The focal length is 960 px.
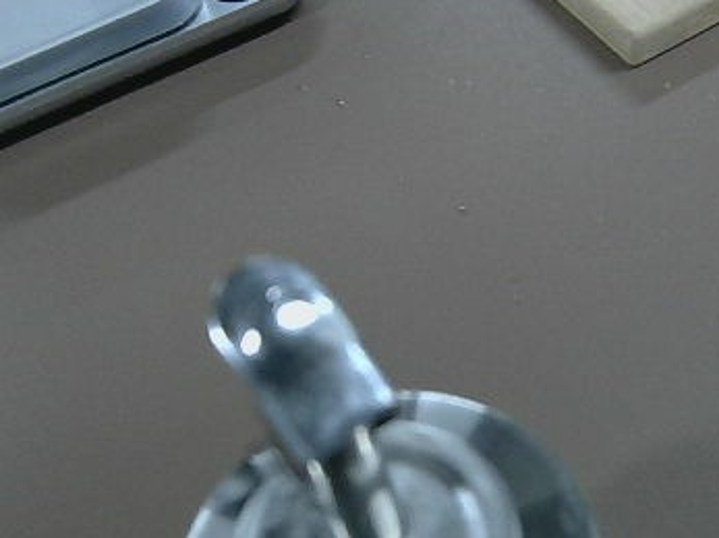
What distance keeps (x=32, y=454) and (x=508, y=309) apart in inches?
6.65

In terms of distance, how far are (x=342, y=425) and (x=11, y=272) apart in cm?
28.3

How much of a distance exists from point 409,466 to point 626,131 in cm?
23.8

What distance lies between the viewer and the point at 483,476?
0.544 ft

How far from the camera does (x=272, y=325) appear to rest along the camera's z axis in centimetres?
13.9

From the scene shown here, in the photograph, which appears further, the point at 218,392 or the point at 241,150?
the point at 241,150

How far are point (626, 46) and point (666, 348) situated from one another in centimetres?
13.7

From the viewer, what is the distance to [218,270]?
36.7 centimetres

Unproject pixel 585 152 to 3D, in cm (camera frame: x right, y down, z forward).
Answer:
(8.6, -4.5, 36.2)

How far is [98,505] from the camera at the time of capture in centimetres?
31.8

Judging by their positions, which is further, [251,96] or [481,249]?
[251,96]

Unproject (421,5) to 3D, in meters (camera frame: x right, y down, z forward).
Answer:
(0.028, -0.119, 0.435)

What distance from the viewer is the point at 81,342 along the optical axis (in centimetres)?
36.1

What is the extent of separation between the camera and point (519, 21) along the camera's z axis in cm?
41.5

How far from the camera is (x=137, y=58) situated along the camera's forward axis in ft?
1.394

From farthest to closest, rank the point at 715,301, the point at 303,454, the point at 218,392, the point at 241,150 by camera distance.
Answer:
the point at 241,150 > the point at 218,392 > the point at 715,301 > the point at 303,454

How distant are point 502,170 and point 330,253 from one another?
7.3 centimetres

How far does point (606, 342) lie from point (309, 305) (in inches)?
7.15

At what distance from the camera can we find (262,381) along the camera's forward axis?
140mm

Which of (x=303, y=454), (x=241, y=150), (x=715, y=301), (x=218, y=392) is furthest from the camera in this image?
(x=241, y=150)

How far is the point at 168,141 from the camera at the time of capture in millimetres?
416

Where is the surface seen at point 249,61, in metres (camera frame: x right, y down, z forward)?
(-0.048, -0.092, 0.437)

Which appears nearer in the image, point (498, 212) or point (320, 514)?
point (320, 514)
